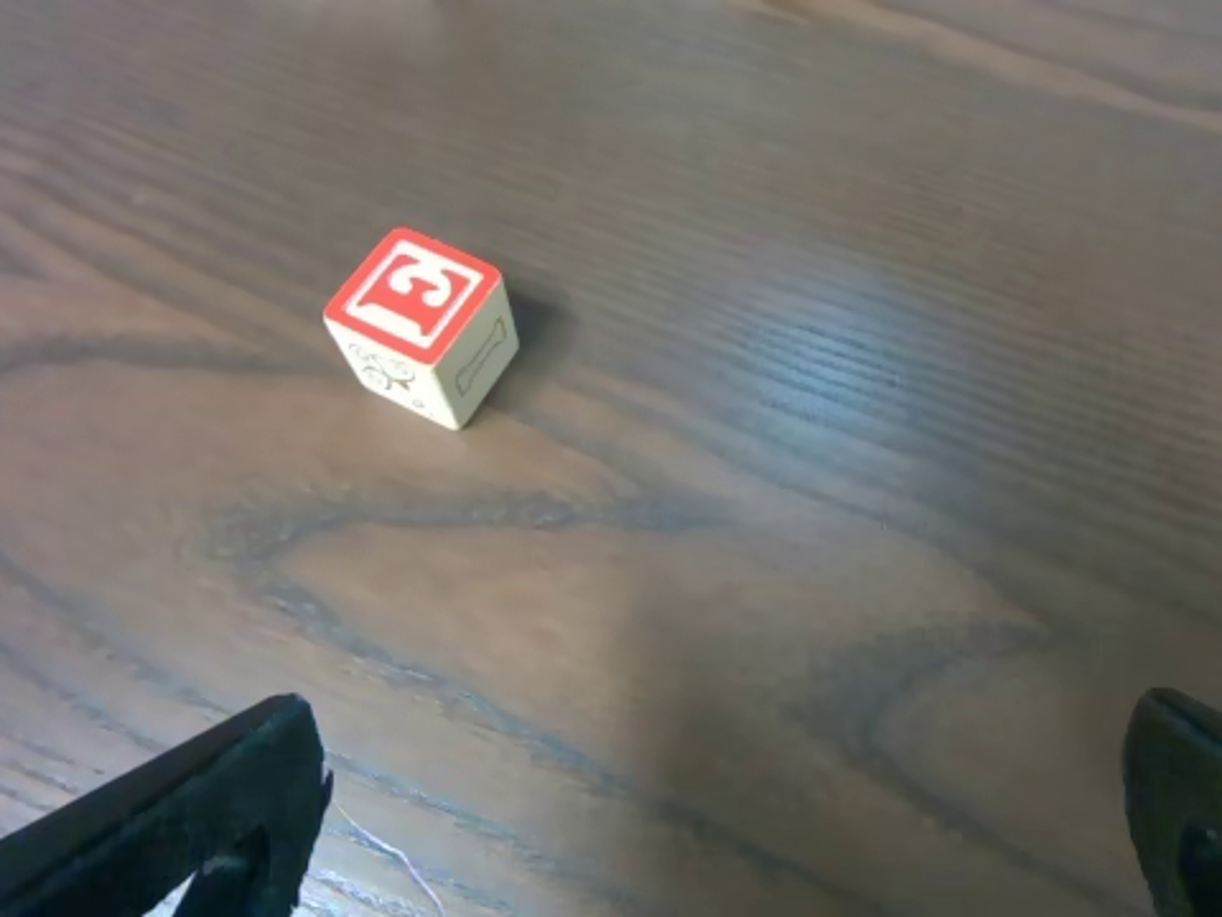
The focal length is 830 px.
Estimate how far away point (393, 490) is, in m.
0.197
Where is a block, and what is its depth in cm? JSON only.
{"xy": [421, 322], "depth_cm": 18.2}
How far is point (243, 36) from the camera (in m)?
0.259
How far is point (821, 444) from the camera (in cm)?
20.9
